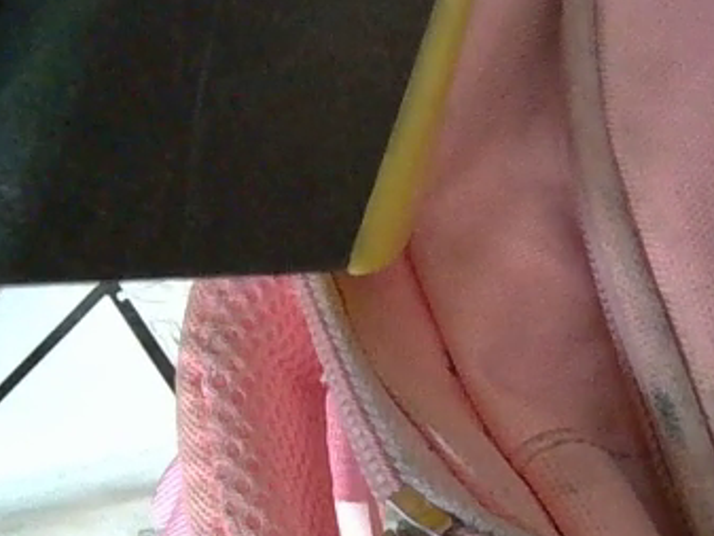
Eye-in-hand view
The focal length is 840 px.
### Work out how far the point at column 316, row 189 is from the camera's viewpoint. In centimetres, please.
7.6

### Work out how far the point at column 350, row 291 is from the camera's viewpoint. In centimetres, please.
10.1

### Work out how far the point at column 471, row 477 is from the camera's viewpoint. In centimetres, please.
9.2

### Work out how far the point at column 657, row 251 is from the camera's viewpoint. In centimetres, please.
12.4

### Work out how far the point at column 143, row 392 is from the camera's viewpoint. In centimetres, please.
20.3

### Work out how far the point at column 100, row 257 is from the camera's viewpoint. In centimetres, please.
6.2

